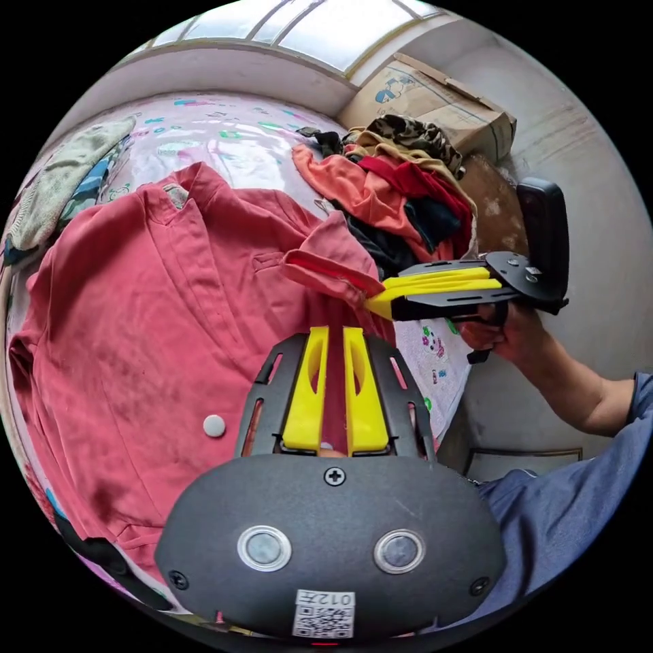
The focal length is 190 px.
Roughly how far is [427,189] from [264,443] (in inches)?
26.18

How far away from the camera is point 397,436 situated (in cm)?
6.3

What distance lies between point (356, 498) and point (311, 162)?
0.76 metres

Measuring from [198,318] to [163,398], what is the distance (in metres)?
0.10

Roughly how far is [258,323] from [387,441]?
232 millimetres

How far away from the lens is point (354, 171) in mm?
449

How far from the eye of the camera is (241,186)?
334 mm

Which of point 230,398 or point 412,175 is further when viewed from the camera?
point 412,175

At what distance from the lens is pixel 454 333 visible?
2.079 ft

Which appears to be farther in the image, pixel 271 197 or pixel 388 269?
pixel 388 269

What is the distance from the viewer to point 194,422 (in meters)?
0.17

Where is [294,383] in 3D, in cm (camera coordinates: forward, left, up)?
(8.3, 1.5, -2.3)

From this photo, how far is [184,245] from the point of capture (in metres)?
0.20

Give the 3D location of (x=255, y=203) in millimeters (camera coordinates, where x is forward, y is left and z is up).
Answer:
(294, 136, 238)

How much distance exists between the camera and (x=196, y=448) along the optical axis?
6.27 inches

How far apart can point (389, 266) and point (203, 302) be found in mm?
422

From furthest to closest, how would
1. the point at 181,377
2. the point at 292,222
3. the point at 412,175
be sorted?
the point at 412,175, the point at 292,222, the point at 181,377

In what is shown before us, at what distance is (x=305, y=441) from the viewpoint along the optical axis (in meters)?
0.06

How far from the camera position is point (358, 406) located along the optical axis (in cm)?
7.5

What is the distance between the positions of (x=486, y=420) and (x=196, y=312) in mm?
3229

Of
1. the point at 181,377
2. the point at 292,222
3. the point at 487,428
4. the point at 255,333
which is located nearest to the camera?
the point at 181,377

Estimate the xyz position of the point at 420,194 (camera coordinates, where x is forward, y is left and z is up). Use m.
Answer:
(0.434, -0.267, 0.399)

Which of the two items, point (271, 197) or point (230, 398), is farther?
point (271, 197)
